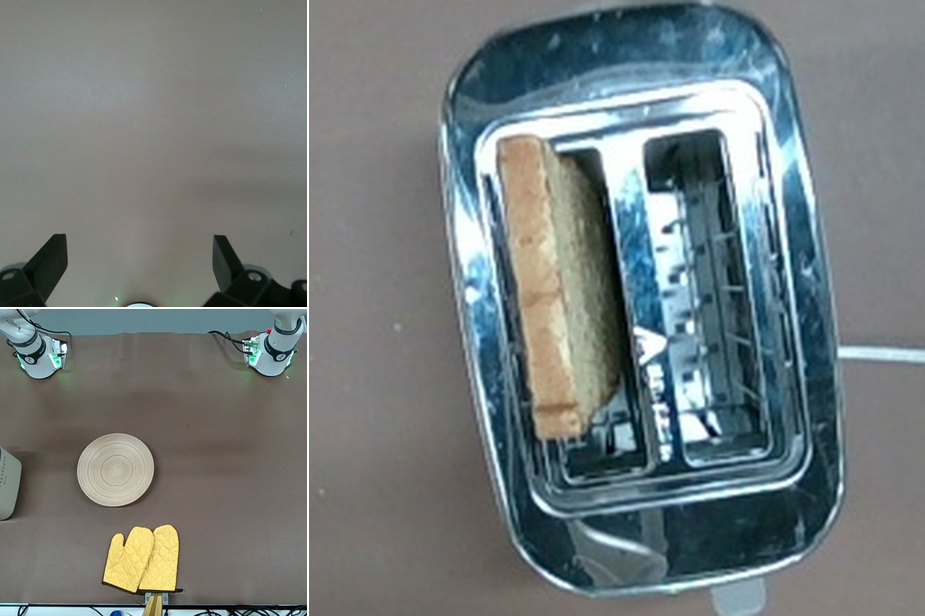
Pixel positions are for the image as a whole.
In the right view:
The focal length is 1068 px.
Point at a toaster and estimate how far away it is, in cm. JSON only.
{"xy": [643, 298], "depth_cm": 45.0}
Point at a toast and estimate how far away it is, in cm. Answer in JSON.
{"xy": [555, 287], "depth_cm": 35.7}
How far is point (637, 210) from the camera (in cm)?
44.6
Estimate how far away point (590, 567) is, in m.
0.46
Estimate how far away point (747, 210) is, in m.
0.45
